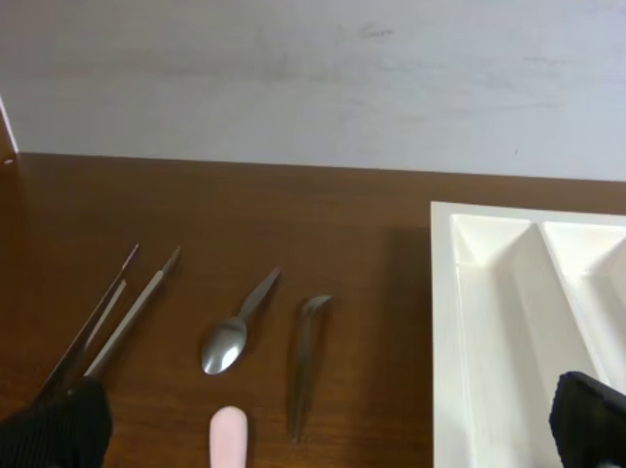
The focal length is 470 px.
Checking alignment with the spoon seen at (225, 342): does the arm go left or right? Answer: Left
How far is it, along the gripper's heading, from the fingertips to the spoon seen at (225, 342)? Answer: 19.7 cm
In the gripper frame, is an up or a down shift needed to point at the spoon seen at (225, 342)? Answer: Down
